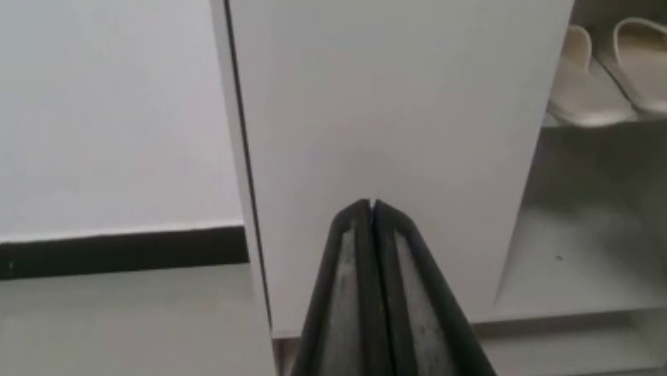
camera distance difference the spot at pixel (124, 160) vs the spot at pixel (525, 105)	12.5 inches
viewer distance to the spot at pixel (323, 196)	19.8 inches
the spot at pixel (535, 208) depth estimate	31.8 inches
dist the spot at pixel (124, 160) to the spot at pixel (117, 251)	6.6 inches
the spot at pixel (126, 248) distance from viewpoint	34.6 inches
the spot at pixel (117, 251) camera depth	34.7 inches
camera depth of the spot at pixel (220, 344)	31.5 inches
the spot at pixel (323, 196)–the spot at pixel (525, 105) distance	7.4 inches
